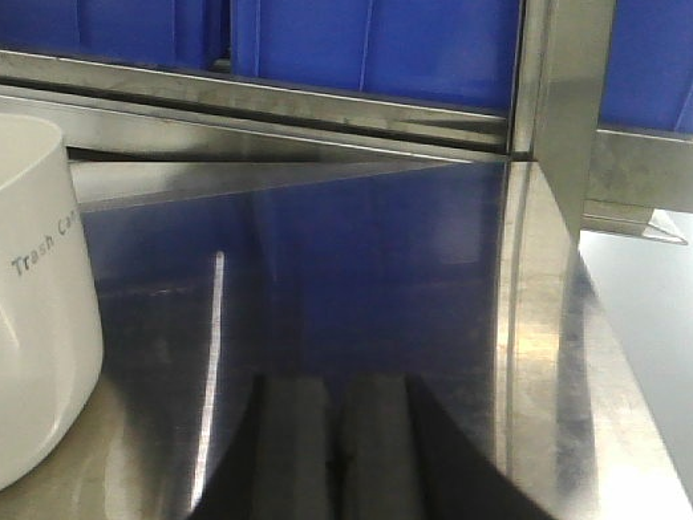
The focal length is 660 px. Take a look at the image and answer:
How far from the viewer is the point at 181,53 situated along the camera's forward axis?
665mm

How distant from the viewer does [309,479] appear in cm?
8.2

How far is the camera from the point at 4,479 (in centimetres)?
25.7

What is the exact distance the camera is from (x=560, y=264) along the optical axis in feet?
1.335

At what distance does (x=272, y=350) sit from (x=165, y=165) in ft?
0.956

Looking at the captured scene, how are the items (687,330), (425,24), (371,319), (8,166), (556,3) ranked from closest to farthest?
(8,166), (371,319), (556,3), (425,24), (687,330)

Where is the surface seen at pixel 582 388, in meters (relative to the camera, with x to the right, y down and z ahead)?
(0.110, 0.060, 0.311)

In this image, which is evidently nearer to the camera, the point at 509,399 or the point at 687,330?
the point at 509,399

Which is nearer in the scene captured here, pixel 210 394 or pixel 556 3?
pixel 210 394

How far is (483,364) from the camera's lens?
326mm

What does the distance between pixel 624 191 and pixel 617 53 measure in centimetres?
12.5

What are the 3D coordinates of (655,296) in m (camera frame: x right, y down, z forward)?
(0.712, 0.084, 1.542)

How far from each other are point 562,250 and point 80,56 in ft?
1.582

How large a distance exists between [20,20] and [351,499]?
72.8cm

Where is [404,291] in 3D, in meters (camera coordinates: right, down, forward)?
(0.034, 0.018, 0.385)

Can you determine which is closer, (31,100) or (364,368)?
(364,368)

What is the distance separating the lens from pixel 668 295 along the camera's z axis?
5.080 feet

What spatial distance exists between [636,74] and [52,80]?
53.3 cm

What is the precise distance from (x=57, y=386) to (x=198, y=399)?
0.062 m

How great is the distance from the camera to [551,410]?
11.75 inches

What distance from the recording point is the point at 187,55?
666mm

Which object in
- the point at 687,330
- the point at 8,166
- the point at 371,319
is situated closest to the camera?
the point at 8,166

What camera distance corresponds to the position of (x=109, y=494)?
25.9cm
